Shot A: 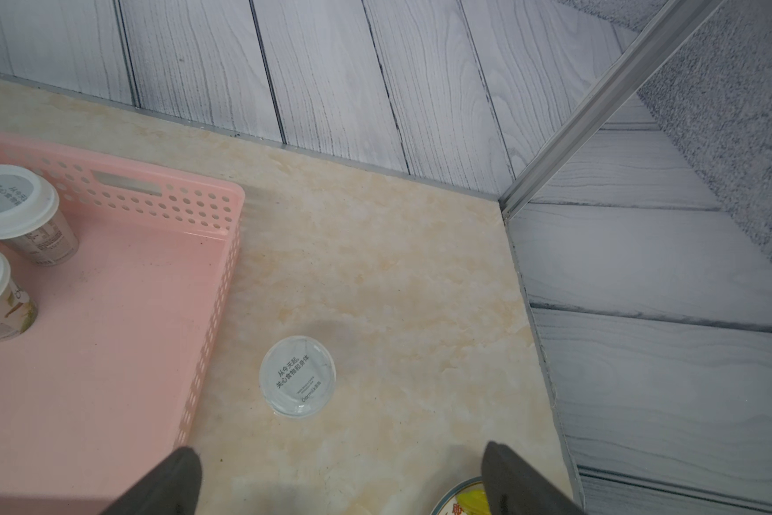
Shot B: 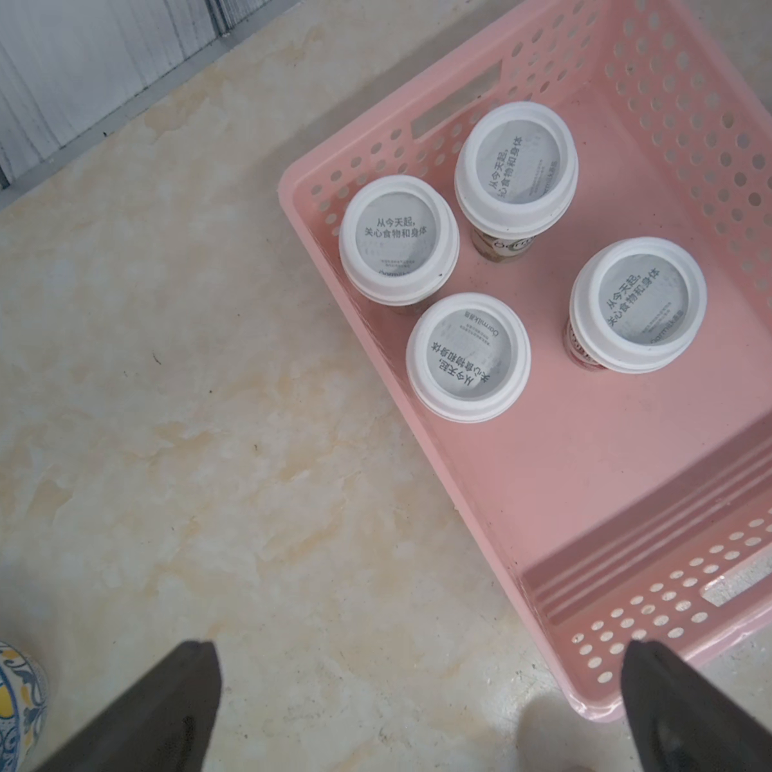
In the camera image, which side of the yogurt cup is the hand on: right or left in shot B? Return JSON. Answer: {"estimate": "left"}
